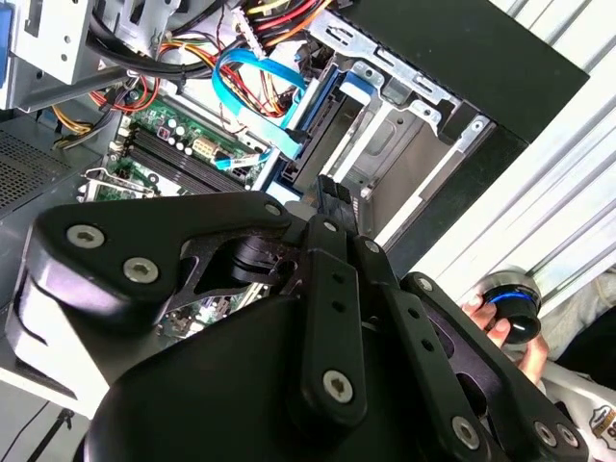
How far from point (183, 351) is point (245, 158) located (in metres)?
0.271

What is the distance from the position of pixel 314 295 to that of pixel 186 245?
0.102ft

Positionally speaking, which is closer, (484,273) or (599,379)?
(484,273)

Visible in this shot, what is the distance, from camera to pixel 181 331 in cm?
47.4

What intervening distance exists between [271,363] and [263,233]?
0.147ft

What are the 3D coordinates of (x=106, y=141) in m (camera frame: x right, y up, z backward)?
(-0.210, 0.092, -0.398)

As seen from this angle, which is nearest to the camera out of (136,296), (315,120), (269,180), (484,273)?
(136,296)

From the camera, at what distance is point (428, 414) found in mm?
69

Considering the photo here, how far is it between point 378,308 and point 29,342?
80 millimetres

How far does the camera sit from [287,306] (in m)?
0.086

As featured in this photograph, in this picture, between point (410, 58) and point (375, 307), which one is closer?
point (375, 307)

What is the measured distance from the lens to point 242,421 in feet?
0.191

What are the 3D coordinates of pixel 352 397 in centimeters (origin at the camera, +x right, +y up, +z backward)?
(0.8, -2.8, -6.3)

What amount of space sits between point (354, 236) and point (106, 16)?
32.6cm

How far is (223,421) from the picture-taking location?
57mm

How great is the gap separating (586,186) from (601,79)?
3.89 inches

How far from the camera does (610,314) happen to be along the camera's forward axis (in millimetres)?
660

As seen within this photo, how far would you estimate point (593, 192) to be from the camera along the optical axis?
0.365m

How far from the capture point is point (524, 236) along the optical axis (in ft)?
1.304

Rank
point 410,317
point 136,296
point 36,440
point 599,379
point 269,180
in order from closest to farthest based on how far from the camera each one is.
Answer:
point 136,296 → point 410,317 → point 269,180 → point 599,379 → point 36,440

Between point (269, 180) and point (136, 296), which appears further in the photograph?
point (269, 180)

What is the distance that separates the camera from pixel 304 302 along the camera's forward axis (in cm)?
8.4

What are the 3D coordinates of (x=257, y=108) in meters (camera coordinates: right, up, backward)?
(-0.038, 0.094, -0.295)
